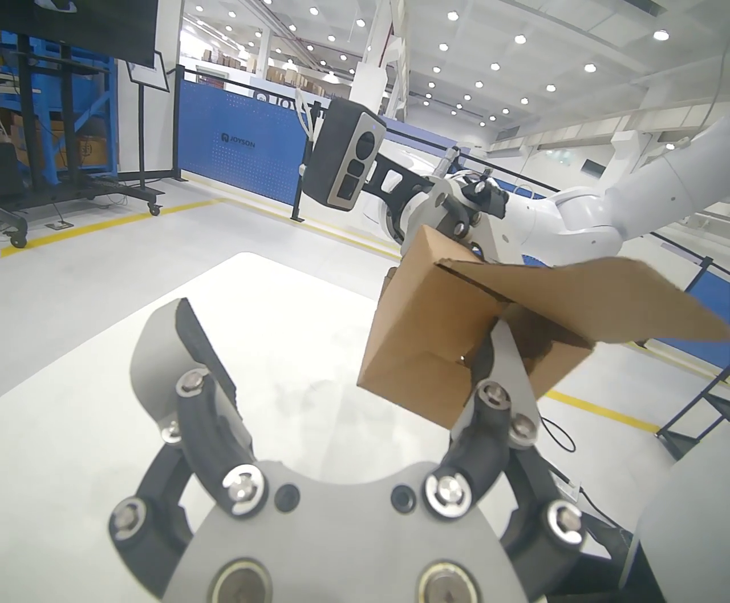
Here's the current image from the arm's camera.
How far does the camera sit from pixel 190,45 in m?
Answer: The camera is 3.46 meters from pixel 190,45.
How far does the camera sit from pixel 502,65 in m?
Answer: The camera is 4.46 meters from pixel 502,65.
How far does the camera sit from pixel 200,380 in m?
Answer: The camera is 0.08 meters from pixel 200,380.
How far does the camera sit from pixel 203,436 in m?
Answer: The camera is 0.07 meters from pixel 203,436.
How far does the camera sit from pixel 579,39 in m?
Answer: The camera is 3.51 meters from pixel 579,39.
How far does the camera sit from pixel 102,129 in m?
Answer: The camera is 2.15 meters from pixel 102,129.
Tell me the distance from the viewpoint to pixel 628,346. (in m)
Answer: Approximately 2.78 meters.
